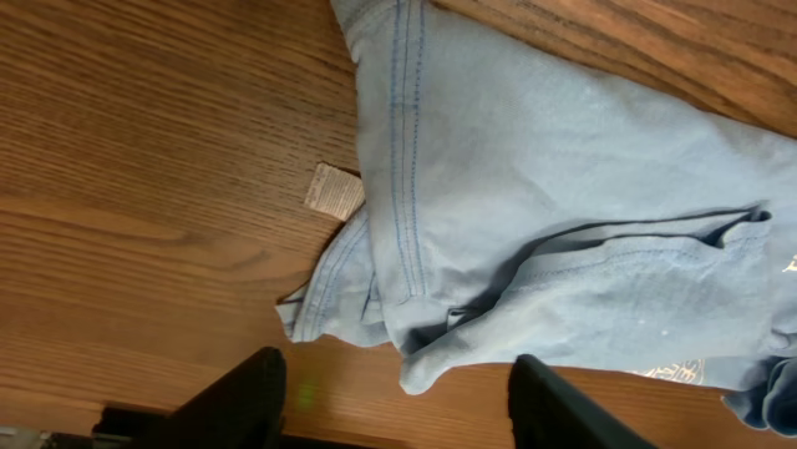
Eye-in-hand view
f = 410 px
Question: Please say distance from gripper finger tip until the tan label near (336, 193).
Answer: 11.4cm

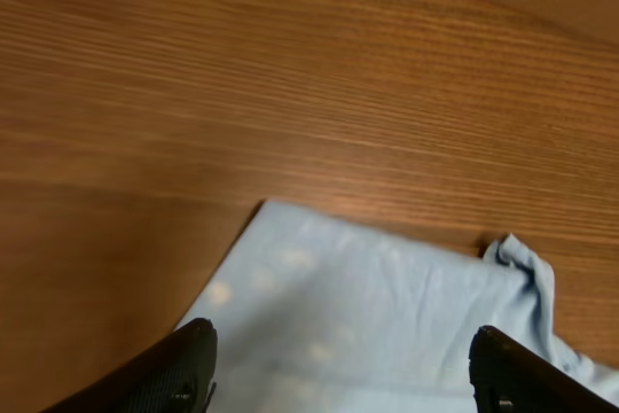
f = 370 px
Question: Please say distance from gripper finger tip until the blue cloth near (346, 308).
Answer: 10.6cm

